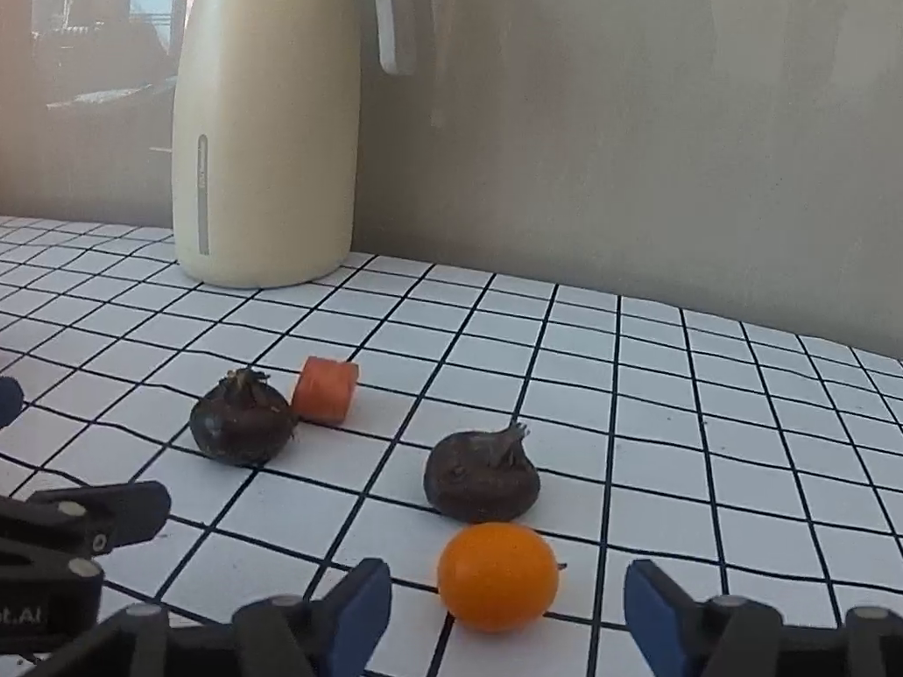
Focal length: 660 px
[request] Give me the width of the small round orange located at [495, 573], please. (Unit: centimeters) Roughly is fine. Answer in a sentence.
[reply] The small round orange located at [495, 573] measures 4 cm across.
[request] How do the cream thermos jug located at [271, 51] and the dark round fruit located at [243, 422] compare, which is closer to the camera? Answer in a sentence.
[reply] Between the cream thermos jug located at [271, 51] and the dark round fruit located at [243, 422], the one that comes first in depth is the dark round fruit.
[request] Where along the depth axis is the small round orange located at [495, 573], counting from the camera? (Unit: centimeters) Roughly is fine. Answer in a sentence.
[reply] In camera coordinates, the small round orange located at [495, 573] has a depth of 19 cm.
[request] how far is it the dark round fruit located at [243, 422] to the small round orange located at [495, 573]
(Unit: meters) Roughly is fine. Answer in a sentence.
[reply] The direct distance between the dark round fruit located at [243, 422] and the small round orange located at [495, 573] works out to 0.13 m.
